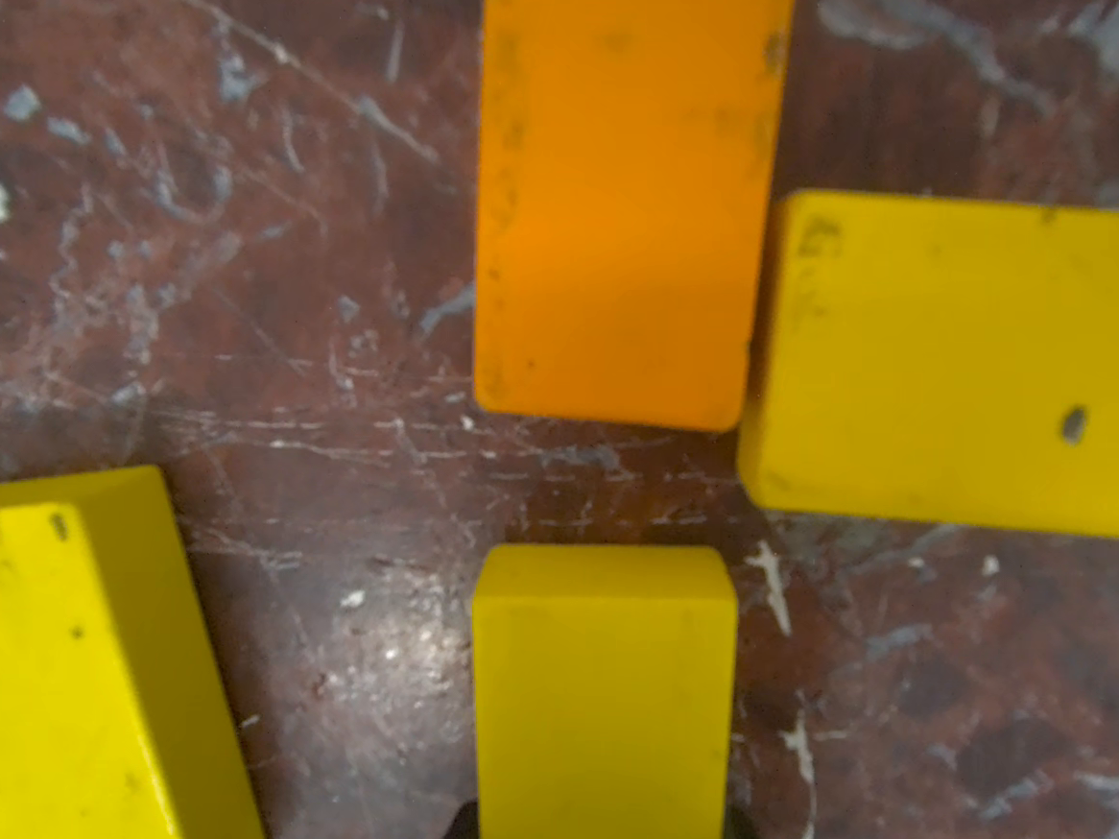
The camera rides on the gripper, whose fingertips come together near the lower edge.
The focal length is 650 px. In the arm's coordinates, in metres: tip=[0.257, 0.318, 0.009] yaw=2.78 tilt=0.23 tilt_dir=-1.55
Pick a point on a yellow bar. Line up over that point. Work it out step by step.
Yellow bar: pixel (607, 631)
Spot straight below the gripper: (597, 829)
Gap right in the picture ~ 0.002 m
Gap up in the picture ~ 0.037 m
Picture right, in the arm's axes = (cos(yaw), sin(yaw)) = (cos(2.78), sin(2.78)) = (-0.935, 0.354)
Picture up, in the arm's axes = (-sin(yaw), cos(yaw)) = (-0.354, -0.935)
Move = gap right * picture right + gap up * picture up = 0.002 * (-0.935, 0.354) + 0.037 * (-0.354, -0.935) = (-0.015, -0.034) m
Goal = tip + move = (0.257, 0.318) + (-0.015, -0.034) = (0.242, 0.284) m
Distance to move = sqrt((-0.015)**2 + (-0.034)**2) = 0.037 m
Lined up to begin with (within 0.02 m)? 0.037 >= 0.02, so no
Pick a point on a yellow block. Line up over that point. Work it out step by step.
Yellow block: pixel (31, 579)
Spot straight below the gripper: (597, 829)
Gap right in the picture ~ -0.067 m
Gap up in the picture ~ 0.041 m
Picture right, in the arm's axes = (cos(yaw), sin(yaw)) = (cos(2.78), sin(2.78)) = (-0.935, 0.354)
Picture up, in the arm's axes = (-sin(yaw), cos(yaw)) = (-0.354, -0.935)
Move = gap right * picture right + gap up * picture up = -0.067 * (-0.935, 0.354) + 0.041 * (-0.354, -0.935) = (0.048, -0.062) m
Goal = tip + move = (0.257, 0.318) + (0.048, -0.062) = (0.305, 0.256) m
Distance to move = sqrt(0.048**2 + (-0.062)**2) = 0.078 m
Lined up to begin with (within 0.02 m)? 0.078 >= 0.02, so no
